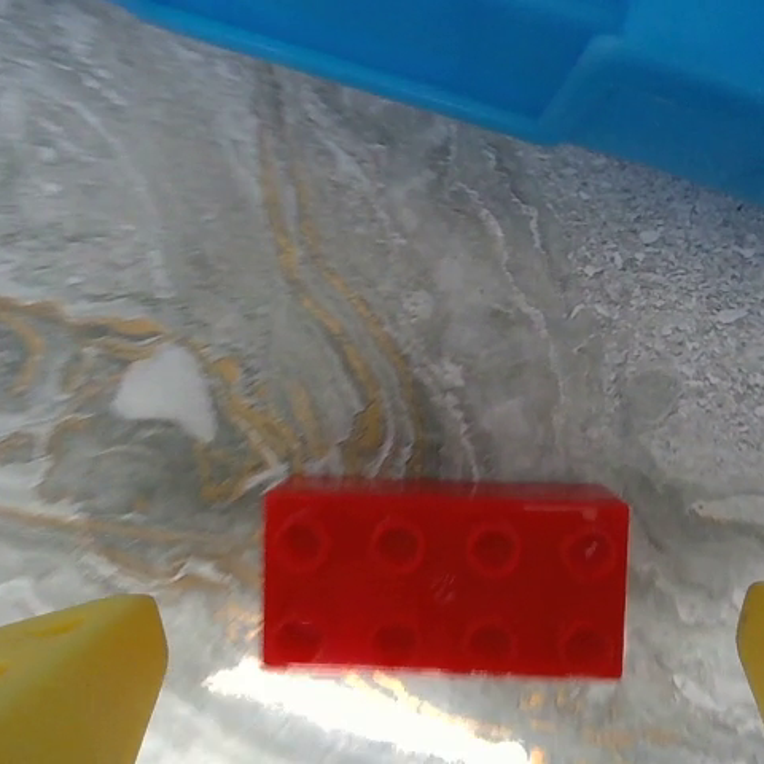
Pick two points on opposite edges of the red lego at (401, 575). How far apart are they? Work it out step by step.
Real span ≈ 6.3 cm
Edge pixels: (262, 571), (627, 583)
Span in pixels = √((627 − 262)² + (583 − 571)²) = 365 px
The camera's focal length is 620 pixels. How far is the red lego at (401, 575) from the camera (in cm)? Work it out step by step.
Distance from the camera = focal length × real span ÷ span in pixels = 620 × 6.3 ÷ 365 = 10.7 cm
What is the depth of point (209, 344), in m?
0.125
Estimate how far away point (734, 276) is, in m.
0.124
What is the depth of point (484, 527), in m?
0.105
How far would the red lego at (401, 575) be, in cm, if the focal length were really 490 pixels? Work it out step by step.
Distance from the camera = focal length × real span ÷ span in pixels = 490 × 6.3 ÷ 365 = 8.5 cm
